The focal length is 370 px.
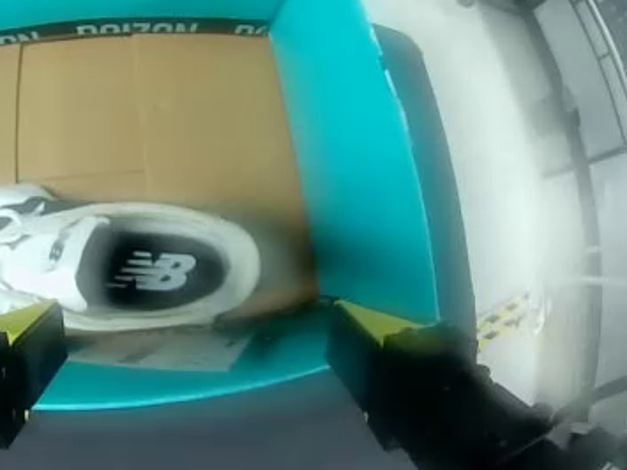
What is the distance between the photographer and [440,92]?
5.153 feet

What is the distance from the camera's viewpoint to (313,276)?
13.44 inches

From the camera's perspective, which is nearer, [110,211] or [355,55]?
[110,211]

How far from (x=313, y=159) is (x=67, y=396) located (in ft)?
0.842

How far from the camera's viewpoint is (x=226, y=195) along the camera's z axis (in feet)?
1.030

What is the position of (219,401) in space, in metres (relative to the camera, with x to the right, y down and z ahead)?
(-0.073, 0.151, 0.304)

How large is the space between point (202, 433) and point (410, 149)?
0.936 feet

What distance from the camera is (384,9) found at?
4.911 feet

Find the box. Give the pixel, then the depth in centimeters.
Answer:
[355, 135], 25.7 centimeters

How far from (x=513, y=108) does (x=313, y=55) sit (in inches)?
80.02

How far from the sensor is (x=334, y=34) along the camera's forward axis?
0.809 feet

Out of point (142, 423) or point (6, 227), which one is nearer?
point (6, 227)

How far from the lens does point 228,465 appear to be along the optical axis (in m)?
0.304

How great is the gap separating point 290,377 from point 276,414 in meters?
0.187

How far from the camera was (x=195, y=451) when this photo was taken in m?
0.291

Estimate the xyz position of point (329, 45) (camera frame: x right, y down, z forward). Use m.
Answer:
(0.018, -0.140, 0.257)

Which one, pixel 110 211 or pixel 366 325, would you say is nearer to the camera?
pixel 366 325

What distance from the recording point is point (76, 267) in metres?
0.152
